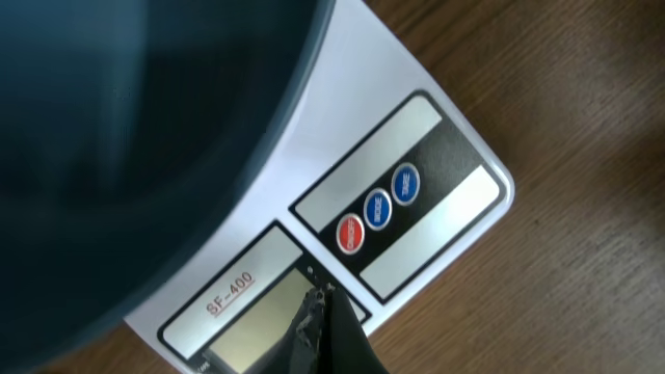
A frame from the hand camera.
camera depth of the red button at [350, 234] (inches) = 5.2
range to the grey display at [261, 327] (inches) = 5.3
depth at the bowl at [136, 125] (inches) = 4.4
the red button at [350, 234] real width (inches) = 0.4
